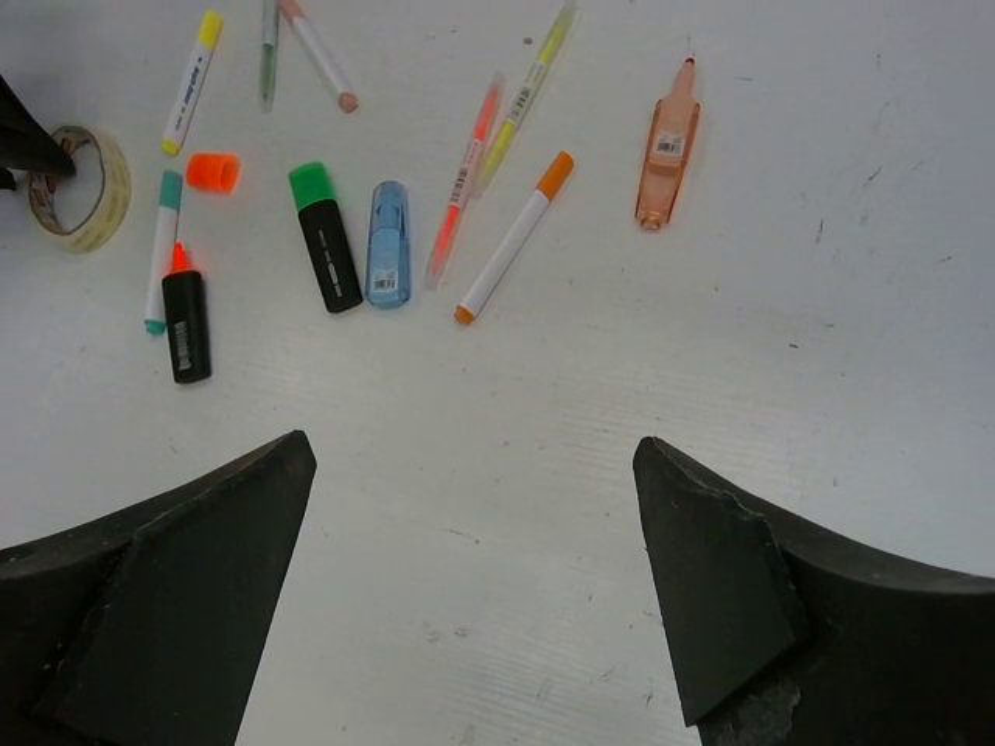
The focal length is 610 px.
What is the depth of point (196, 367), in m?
0.390
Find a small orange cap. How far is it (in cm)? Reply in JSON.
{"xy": [215, 173], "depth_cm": 42.4}
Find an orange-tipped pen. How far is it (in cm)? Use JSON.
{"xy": [510, 241], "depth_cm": 37.2}
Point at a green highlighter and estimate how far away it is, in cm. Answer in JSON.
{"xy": [324, 232], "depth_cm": 38.9}
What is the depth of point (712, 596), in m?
0.099
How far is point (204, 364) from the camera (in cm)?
39.3
